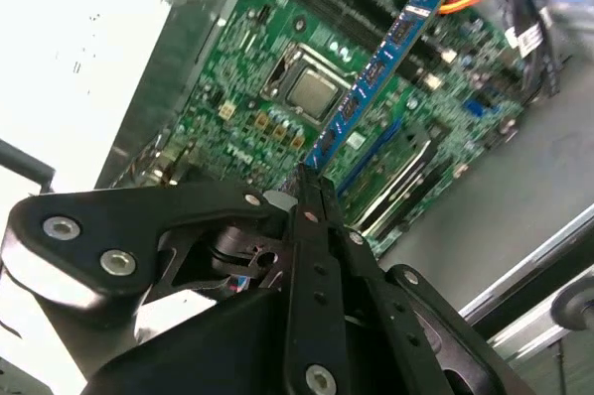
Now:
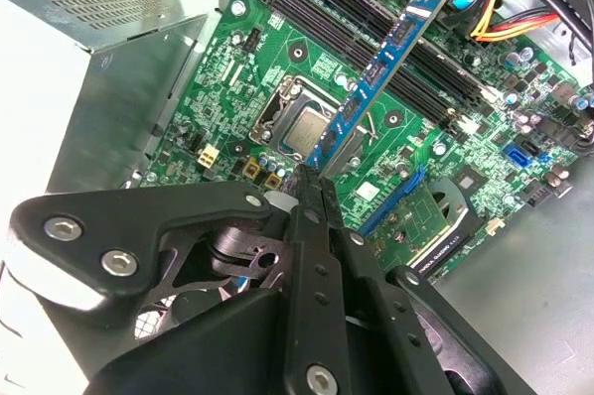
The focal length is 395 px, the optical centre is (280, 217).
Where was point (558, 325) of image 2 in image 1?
[501, 231]
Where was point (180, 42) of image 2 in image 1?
[207, 16]
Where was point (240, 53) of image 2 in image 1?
[254, 25]
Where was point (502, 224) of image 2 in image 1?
[465, 167]
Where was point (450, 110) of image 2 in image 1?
[419, 70]
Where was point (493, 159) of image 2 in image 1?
[455, 112]
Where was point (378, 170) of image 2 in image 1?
[364, 122]
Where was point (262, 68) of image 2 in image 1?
[271, 38]
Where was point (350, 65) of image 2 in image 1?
[340, 33]
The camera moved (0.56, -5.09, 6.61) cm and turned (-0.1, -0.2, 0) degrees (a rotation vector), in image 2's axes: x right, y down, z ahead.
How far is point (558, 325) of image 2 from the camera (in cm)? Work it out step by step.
In image 1: (501, 231)
Lens distortion: small
Without the rotation = (501, 231) rotated by (0.1, 0.2, 0) degrees = (503, 230)
Shift in y = 230 - 325 = -95 px
Pixels from centre = 230 - 217 = 13 px
Depth = (focal length * move down - pixels from centre * move ahead) / shift = (395 * (-5.09) - 13 * 6.61) / (-95) = (-2010.55 - 85.93) / (-95) = -2096.48 / (-95) = 22.1 cm
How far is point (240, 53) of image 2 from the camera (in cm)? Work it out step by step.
In image 1: (254, 25)
Lens distortion: small
Without the rotation = (254, 25) rotated by (0.1, 0.2, 0) degrees = (255, 24)
Shift in y = 24 - 53 = -29 px
Pixels from centre = 24 - 217 = -193 px
Depth = (focal length * move down - pixels from centre * move ahead) / shift = (395 * (-5.09) - (-193) * 6.61) / (-29) = (-2010.55 - (-1275.73)) / (-29) = -734.82 / (-29) = 25.3 cm
